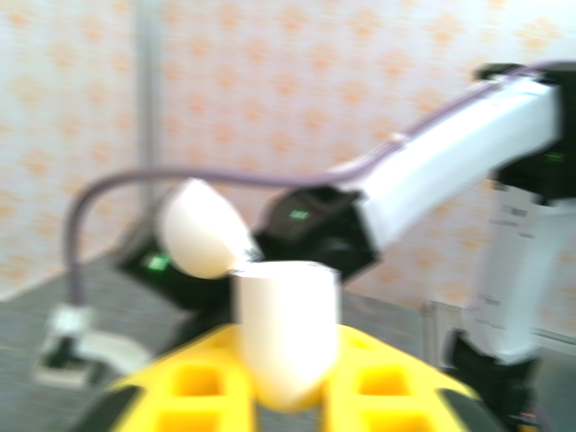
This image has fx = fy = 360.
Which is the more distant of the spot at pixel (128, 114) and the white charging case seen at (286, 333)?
spot at pixel (128, 114)
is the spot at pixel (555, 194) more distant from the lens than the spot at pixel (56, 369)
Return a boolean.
true
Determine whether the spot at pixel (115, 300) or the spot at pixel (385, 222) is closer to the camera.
spot at pixel (385, 222)
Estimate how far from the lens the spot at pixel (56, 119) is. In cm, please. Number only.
66.1
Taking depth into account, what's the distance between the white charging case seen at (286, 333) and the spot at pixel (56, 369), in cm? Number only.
23.3
